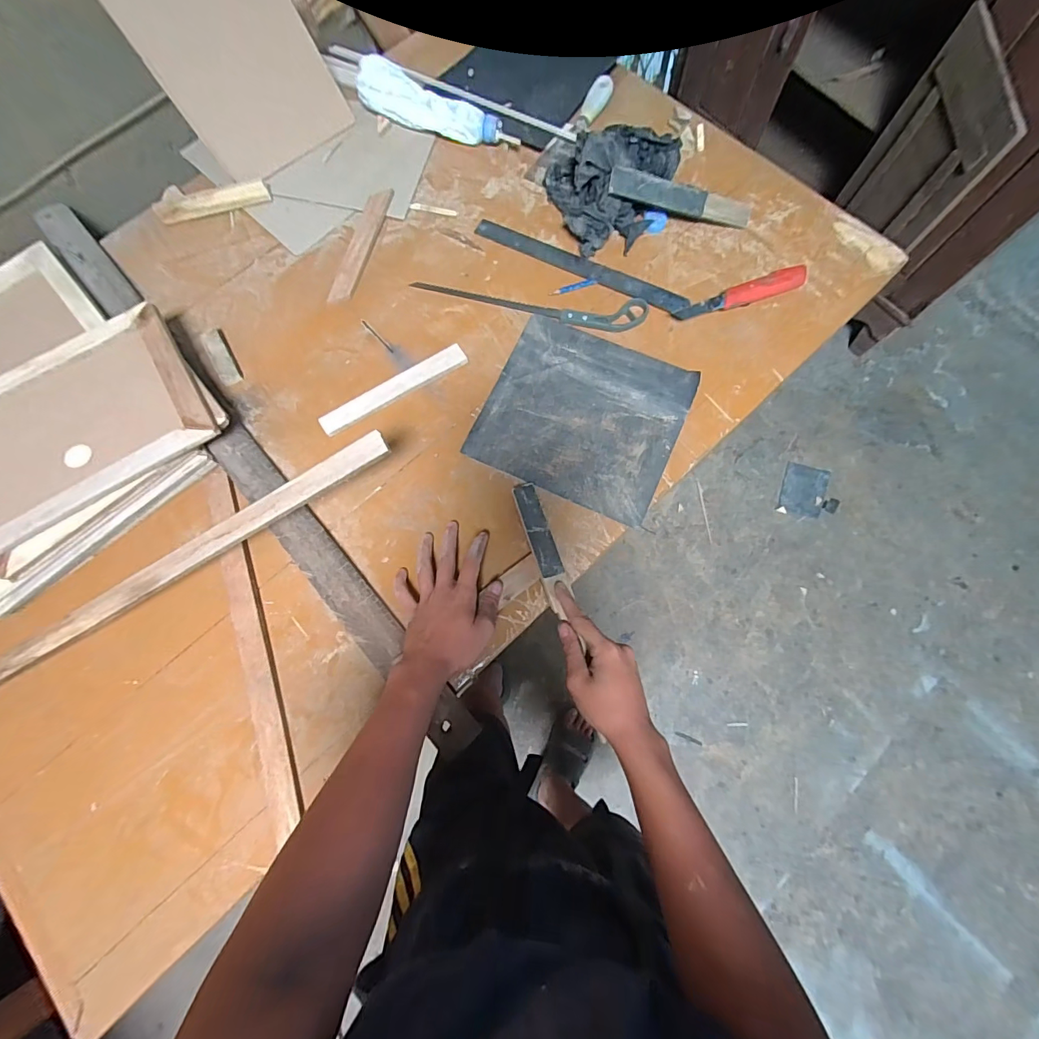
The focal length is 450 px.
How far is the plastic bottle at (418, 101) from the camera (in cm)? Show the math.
Edge pixels: (358, 68), (497, 142)
Real size ≈ 23.7 cm
Size in pixels = √((497 - 358)² + (142 - 68)²) = 157 px
Depth = focal length × real size / size in pixels = 450 × 23.7 / 157 = 67.9 cm
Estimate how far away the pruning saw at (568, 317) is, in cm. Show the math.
Edge pixels: (409, 286), (648, 305)
Real size ≈ 33.0 cm
Size in pixels = √((648 - 409)² + (305 - 286)²) = 240 px
Depth = focal length × real size / size in pixels = 450 × 33.0 / 240 = 61.9 cm
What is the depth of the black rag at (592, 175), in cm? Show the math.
Edge pixels: (544, 176), (674, 176)
Real size ≈ 17.8 cm
Size in pixels = 674 - 544 = 130 px
Depth = focal length × real size / size in pixels = 450 × 17.8 / 130 = 61.6 cm
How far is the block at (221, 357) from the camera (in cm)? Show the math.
Edge pixels: (208, 330), (235, 385)
Real size ≈ 8.3 cm
Size in pixels = √((235 - 208)² + (385 - 330)²) = 61 px
Depth = focal length × real size / size in pixels = 450 × 8.3 / 61 = 61.2 cm
